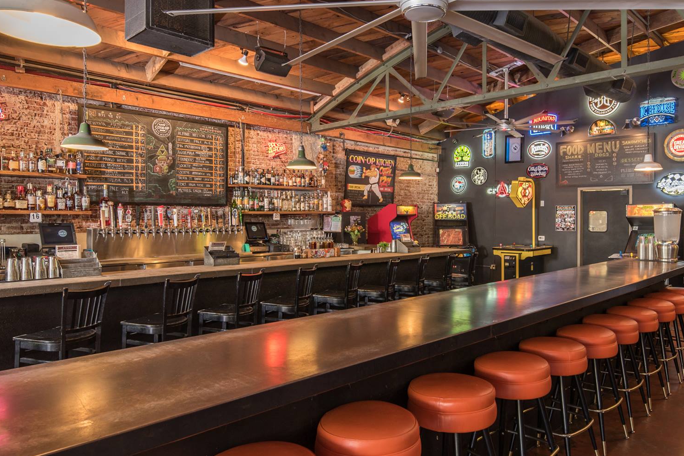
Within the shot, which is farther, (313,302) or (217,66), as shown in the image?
(217,66)

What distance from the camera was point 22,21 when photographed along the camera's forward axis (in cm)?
261

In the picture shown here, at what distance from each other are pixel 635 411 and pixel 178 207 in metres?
6.31

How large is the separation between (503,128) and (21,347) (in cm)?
715

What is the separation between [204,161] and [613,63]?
7632 millimetres

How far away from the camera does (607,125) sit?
8.38m

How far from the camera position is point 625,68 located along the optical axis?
4955 millimetres

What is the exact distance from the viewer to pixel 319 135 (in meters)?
9.34

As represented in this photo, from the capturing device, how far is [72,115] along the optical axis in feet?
21.6

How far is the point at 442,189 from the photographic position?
11.4m

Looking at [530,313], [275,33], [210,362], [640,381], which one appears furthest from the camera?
[275,33]

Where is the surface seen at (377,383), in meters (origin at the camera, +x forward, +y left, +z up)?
(2.27, -0.17, -0.71)

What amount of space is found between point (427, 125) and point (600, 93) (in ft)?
13.9

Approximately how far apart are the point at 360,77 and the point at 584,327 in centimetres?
563

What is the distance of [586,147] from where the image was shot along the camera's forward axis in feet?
28.5

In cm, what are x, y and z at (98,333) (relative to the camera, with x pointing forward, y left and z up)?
(367, 169, -74)

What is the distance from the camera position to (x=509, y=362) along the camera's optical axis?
241cm

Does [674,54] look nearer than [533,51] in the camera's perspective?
No

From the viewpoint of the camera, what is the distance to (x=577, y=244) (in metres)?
8.88

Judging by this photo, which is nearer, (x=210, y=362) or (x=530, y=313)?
(x=210, y=362)

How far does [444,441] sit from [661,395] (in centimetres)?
275

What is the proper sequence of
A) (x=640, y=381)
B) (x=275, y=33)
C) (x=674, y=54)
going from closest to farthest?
(x=640, y=381), (x=275, y=33), (x=674, y=54)

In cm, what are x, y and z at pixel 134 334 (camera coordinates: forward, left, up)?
(416, 165, -85)
